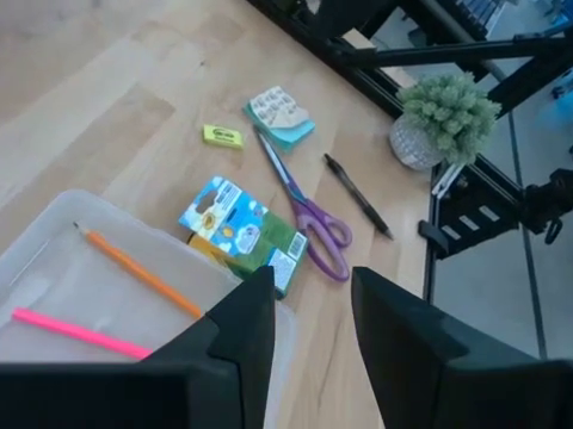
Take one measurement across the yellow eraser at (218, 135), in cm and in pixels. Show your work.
Actual span ≈ 4.2 cm
Endpoints: (203, 133), (241, 140)
Span in the image = sqrt((241 - 203)^2 + (140 - 133)^2) = 39 px
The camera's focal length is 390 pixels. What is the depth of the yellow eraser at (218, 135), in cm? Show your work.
Depth = focal length * actual span / span in the image = 390 * 4.2 / 39 = 42.0 cm
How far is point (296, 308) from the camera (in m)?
0.381
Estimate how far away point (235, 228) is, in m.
0.351
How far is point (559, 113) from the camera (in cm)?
446.9
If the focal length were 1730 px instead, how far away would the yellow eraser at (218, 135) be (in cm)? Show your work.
Depth = focal length * actual span / span in the image = 1730 * 4.2 / 39 = 186.3 cm
